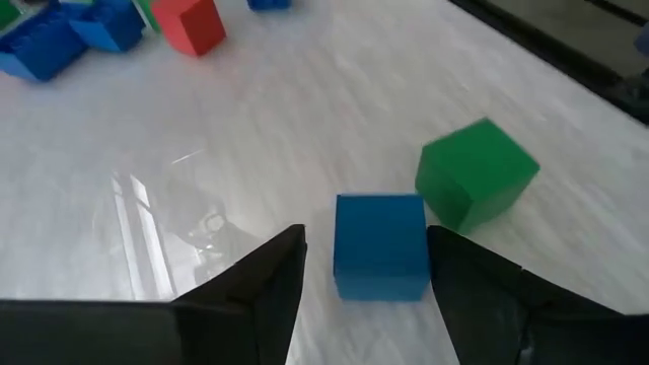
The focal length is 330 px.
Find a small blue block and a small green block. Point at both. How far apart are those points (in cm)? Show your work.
Small blue block: at (380, 248), depth ~ 10.1 cm
Small green block: at (476, 185), depth ~ 11.6 cm
Offset in the image plane ~ 4.1 cm
Depth offset = 11.6 - 10.1 = 1.5 cm
Straight-line distance = sqrt(offset in the image plane**2 + depth offset**2) = sqrt(4.1**2 + 1.5**2) = 4.4 cm
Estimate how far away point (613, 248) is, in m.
0.127
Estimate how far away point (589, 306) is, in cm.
5.8
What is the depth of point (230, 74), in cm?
21.4
